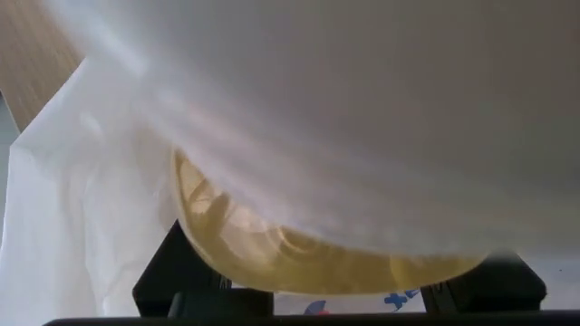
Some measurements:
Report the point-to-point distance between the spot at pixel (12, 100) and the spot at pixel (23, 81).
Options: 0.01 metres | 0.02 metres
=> 0.02 metres
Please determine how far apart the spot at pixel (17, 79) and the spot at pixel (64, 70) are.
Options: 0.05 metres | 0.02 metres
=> 0.05 metres
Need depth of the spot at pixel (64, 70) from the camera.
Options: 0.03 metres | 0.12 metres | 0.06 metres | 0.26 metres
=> 0.26 metres
